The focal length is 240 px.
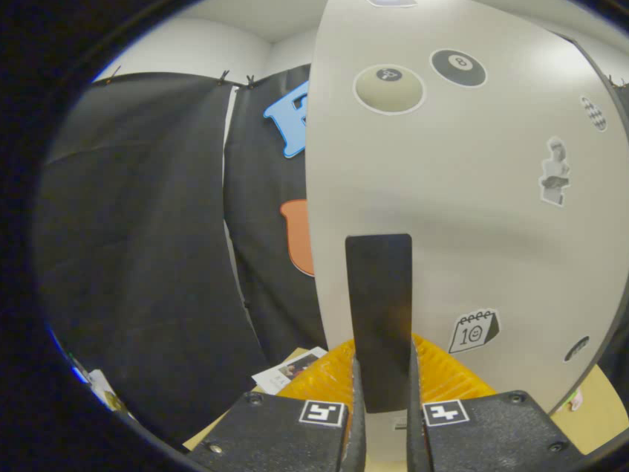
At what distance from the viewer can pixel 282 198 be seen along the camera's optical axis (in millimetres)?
893

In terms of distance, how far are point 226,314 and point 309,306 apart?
1.215 ft

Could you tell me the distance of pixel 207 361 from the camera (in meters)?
0.824

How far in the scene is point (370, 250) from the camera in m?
0.107

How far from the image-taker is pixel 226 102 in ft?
3.146

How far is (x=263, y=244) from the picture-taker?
3.010 feet

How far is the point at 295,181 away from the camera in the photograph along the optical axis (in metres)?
0.876

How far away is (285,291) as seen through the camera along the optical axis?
886 millimetres

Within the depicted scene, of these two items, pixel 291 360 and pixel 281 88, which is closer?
pixel 291 360

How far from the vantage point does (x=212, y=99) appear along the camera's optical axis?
0.910 metres

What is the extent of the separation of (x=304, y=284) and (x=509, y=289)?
0.758 m

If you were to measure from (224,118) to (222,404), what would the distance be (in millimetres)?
1468

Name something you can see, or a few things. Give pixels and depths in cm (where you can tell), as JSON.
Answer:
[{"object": "shoe cabinet door", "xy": [465, 218]}, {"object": "black handle", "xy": [380, 319], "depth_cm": 10.6}, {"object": "tan worktop", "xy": [603, 412]}]

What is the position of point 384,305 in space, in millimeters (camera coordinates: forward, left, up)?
(106, -31, -37)

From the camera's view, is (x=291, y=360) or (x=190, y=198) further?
(x=190, y=198)

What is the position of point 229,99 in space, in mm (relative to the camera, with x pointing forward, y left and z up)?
(983, 485, 761)

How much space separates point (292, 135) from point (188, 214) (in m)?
0.525
